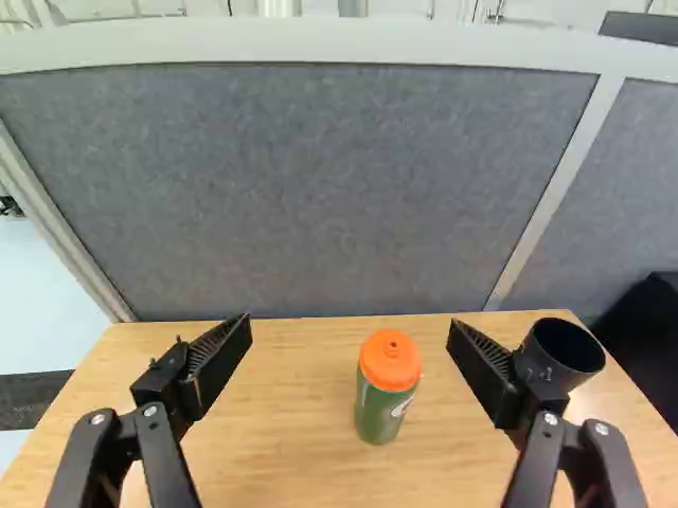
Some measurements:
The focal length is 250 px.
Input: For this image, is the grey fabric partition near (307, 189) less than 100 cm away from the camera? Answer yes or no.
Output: yes
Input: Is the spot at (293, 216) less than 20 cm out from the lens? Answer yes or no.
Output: no
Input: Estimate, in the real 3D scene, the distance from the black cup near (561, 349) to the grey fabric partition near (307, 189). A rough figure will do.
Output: 48 cm
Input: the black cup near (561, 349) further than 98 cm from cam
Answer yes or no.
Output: no
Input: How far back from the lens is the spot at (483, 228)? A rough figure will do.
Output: 49 cm
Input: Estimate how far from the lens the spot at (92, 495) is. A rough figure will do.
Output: 8 cm
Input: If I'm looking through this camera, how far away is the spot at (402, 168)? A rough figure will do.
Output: 41 cm
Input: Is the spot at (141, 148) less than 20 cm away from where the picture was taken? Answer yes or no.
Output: no
